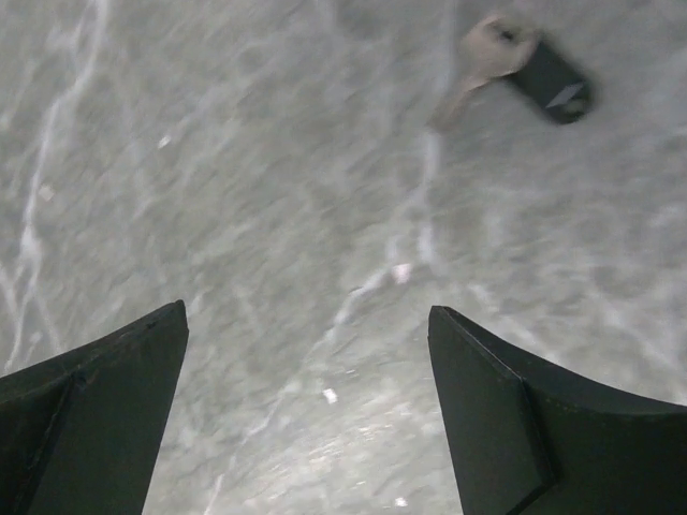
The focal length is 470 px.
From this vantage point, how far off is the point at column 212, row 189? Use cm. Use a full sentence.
The point at column 212, row 189 sits 22.9 centimetres from the camera.

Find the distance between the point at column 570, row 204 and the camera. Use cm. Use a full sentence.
The distance between the lens and the point at column 570, row 204 is 20.3 centimetres.

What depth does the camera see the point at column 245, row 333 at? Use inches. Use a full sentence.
From where the picture was taken, the point at column 245, row 333 is about 9.5 inches away.

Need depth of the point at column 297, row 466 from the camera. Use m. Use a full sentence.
Seen from the camera, the point at column 297, row 466 lies at a depth of 0.250 metres.

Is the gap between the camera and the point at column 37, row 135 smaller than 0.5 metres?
Yes.

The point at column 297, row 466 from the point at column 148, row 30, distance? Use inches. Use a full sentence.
The straight-line distance between the point at column 297, row 466 and the point at column 148, row 30 is 9.2 inches.

